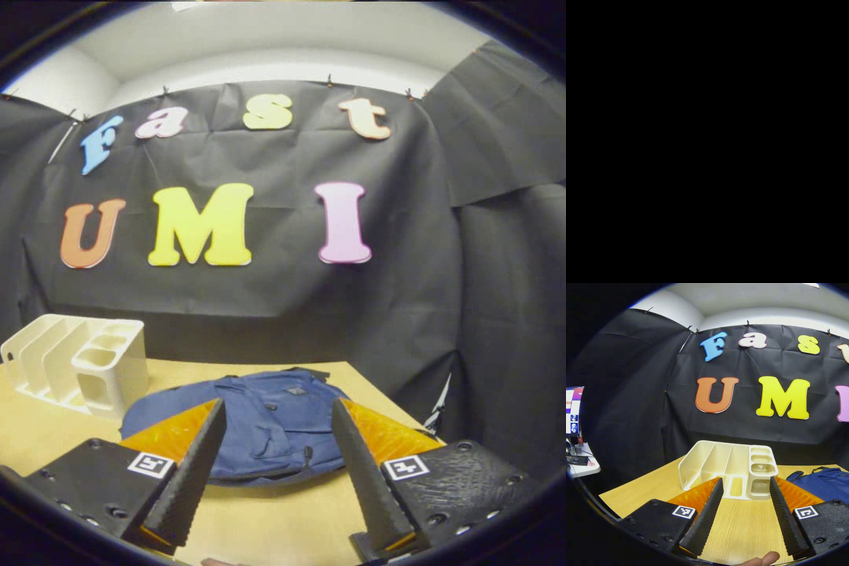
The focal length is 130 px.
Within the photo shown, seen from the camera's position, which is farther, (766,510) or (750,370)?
(750,370)

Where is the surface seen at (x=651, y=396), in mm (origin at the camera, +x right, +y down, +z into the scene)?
(-448, -231, 864)

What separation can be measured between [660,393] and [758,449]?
0.844 metres

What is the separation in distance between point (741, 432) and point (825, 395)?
0.628 meters

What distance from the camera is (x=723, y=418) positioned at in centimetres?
79.2

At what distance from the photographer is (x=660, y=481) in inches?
18.25

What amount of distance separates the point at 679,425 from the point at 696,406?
0.215 m

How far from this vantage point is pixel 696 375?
89.6 cm

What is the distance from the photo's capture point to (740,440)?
0.739 m

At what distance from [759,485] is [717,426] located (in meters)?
0.529

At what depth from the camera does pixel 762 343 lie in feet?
2.255

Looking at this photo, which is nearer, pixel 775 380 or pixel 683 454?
pixel 775 380

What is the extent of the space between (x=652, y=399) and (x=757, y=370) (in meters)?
0.786

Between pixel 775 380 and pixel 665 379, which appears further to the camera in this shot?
pixel 665 379

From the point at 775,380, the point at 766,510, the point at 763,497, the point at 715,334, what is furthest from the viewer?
the point at 715,334

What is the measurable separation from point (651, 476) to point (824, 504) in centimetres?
61.5

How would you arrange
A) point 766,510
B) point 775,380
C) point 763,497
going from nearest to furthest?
1. point 766,510
2. point 763,497
3. point 775,380

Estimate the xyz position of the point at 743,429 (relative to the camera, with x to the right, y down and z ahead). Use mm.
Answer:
(218, 32, 736)

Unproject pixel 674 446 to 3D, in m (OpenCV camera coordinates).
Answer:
(-0.271, 0.186, 0.963)

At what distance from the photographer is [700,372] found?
887 mm

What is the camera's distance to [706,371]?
870mm

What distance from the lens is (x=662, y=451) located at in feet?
3.130

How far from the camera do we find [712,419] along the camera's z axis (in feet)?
2.699
